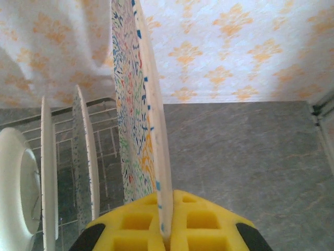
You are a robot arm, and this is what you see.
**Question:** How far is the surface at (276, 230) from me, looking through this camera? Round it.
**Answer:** Roughly 38 cm

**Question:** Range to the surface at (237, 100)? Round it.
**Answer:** Roughly 50 cm

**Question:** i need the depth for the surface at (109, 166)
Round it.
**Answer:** Roughly 44 cm

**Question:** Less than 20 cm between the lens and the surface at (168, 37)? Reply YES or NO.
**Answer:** NO

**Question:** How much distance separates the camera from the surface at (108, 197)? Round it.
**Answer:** Roughly 42 cm

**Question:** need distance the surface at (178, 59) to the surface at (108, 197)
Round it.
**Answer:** Roughly 31 cm

